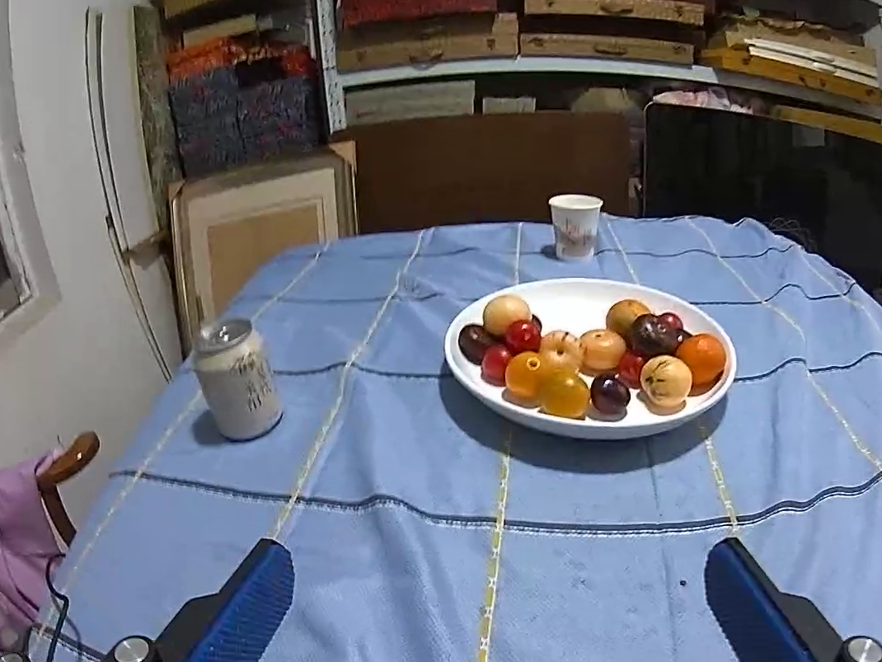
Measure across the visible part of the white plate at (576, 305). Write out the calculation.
True span ≈ 25.1 cm
Opposite edges: (444, 349), (736, 367)
Apparent span = √((736 − 444)² + (367 − 349)²) = 293 px
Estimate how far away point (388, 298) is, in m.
0.603
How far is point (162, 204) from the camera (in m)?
1.321
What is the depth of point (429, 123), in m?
1.314
